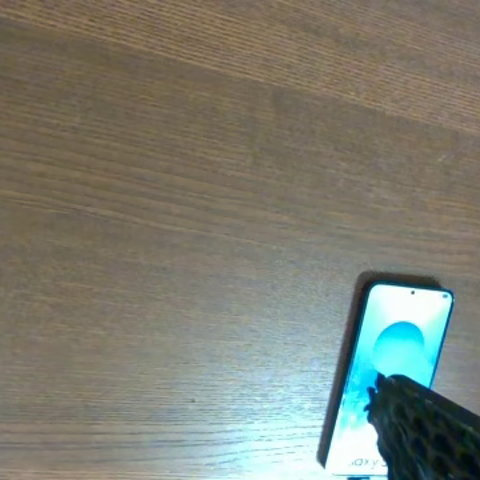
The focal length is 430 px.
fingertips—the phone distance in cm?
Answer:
approx. 28.3 centimetres
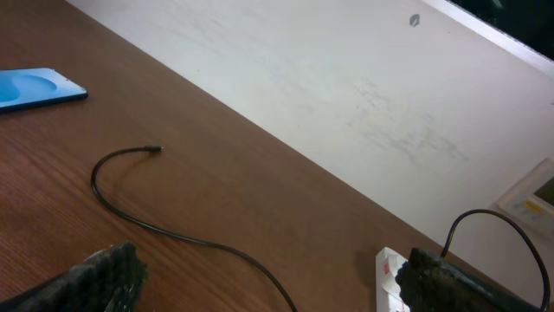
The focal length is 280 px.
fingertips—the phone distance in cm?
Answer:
approx. 43.0 centimetres
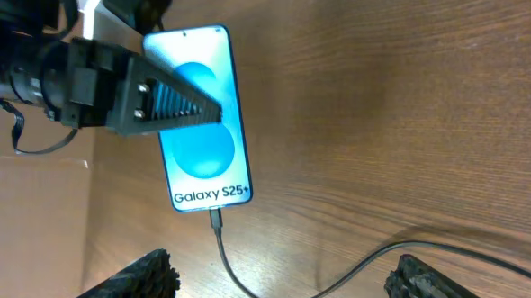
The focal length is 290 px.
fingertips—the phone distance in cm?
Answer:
approx. 18.2 centimetres
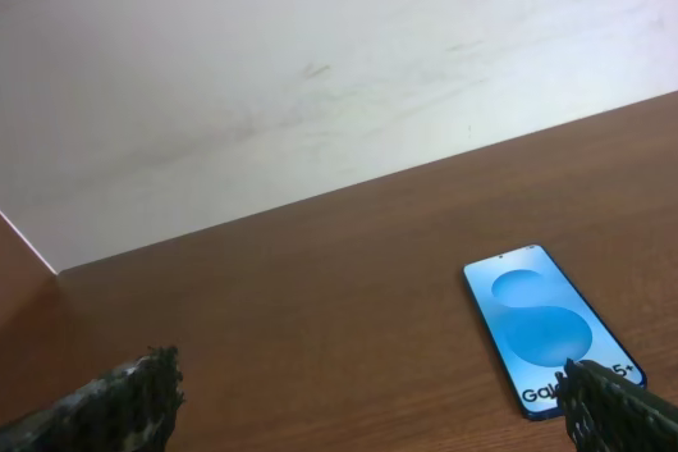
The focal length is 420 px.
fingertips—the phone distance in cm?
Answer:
approx. 23.4 centimetres
